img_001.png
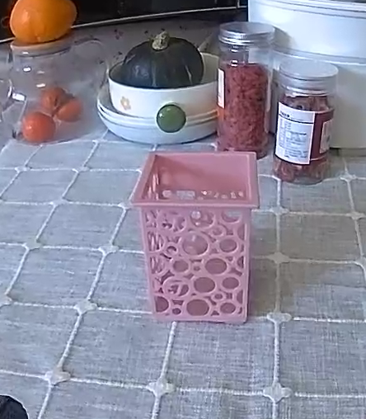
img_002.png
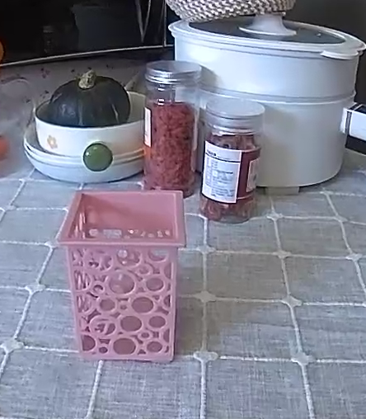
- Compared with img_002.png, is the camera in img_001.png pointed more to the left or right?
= left
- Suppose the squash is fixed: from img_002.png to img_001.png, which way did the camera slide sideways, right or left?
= left
